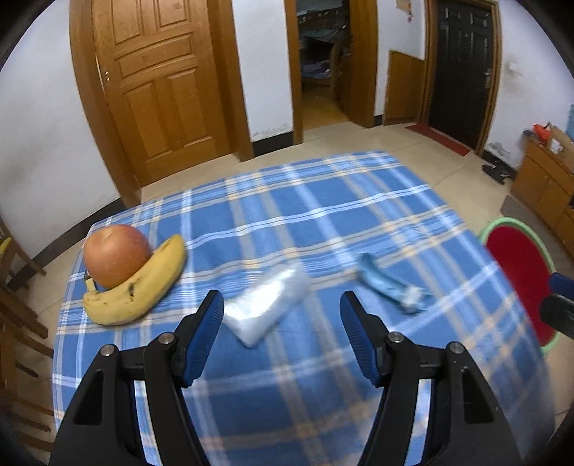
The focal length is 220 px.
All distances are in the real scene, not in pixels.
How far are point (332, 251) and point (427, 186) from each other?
195 millimetres

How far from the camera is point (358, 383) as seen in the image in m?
0.126

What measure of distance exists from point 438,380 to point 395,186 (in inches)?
10.60

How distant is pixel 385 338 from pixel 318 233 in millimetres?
159

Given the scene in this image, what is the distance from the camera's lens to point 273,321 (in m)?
0.155

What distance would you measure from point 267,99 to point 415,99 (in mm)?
1957

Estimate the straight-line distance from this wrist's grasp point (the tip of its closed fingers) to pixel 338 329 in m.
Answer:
0.061

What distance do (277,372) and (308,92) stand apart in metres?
4.105

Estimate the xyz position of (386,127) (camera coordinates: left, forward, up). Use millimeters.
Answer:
(-1092, 1976, 1184)

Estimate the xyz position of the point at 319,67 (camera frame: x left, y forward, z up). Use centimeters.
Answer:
(-62.7, 305.8, 304.1)

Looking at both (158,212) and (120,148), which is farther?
(120,148)

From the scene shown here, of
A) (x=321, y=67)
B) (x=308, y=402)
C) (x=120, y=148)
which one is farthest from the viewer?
(x=321, y=67)

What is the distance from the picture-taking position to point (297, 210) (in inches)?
9.89

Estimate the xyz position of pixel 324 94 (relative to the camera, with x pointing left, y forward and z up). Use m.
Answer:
(-0.625, 2.917, 2.254)

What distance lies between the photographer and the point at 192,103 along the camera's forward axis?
123.1 cm

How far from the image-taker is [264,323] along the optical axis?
149 mm

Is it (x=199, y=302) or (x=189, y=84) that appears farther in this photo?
(x=189, y=84)

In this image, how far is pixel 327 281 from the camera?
7.34 inches

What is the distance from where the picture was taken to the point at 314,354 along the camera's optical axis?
0.145m

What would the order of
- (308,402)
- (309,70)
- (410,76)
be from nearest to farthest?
(308,402) < (410,76) < (309,70)

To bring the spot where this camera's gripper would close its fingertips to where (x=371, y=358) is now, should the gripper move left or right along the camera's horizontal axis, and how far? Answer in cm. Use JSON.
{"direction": "right", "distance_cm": 3.2}

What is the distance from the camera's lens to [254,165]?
146.6 centimetres

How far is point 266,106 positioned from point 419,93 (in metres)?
2.034

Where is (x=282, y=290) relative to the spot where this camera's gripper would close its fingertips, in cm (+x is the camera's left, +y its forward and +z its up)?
(0.1, 2.6, -0.4)

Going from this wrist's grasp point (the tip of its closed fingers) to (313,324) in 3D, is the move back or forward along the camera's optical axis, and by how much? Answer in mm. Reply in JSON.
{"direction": "forward", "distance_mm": 30}

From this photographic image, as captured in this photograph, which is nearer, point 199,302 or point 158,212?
point 199,302

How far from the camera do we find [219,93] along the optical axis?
49.92 inches
